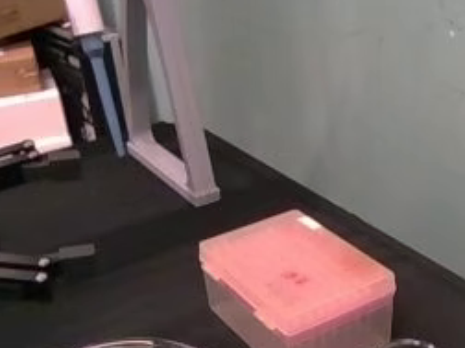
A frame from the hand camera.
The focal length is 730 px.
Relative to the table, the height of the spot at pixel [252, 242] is 55 millimeters.
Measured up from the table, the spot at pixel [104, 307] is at 0 millimeters.
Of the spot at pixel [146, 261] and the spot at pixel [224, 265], the spot at pixel [224, 265] is higher.
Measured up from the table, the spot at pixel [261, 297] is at 51 millimeters.
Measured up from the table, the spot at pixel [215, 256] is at 53 millimeters.
